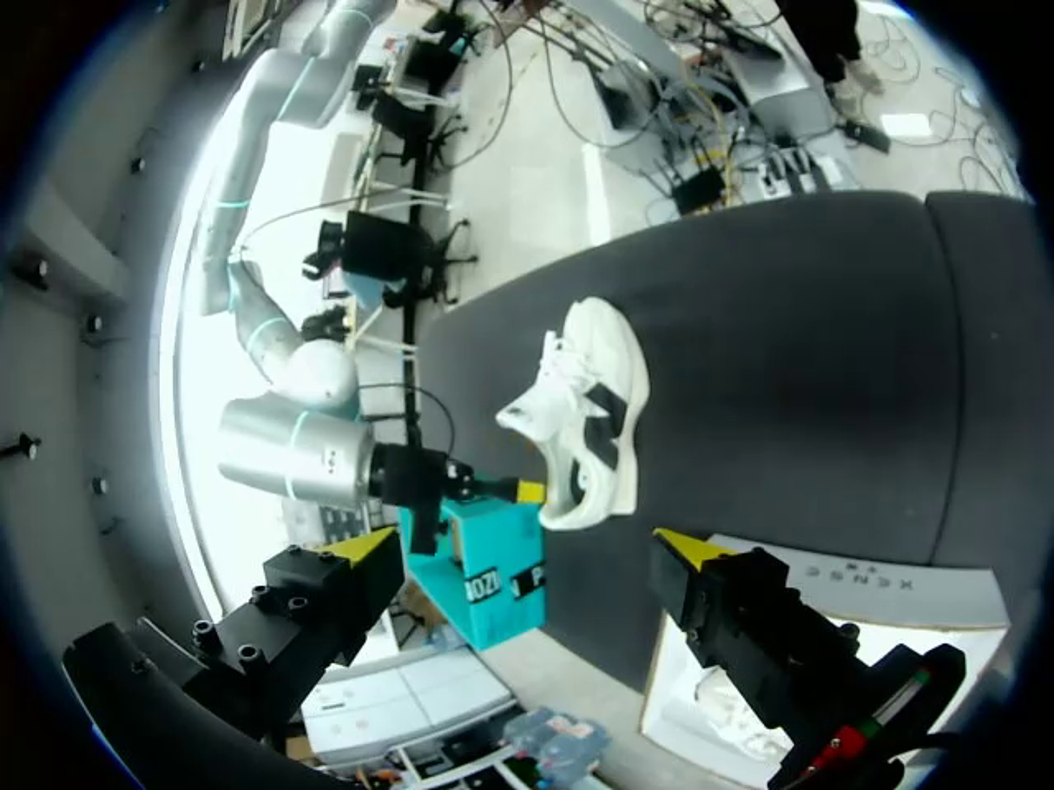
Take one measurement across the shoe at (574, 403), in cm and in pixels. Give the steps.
Physical size ≈ 24.6 cm
Endpoints: (550, 331), (612, 515)
Apparent size = √((612 − 550)² + (515 − 331)²) = 194 px
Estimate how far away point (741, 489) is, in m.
0.315
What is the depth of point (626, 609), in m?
0.445
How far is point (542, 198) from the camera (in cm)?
168.6
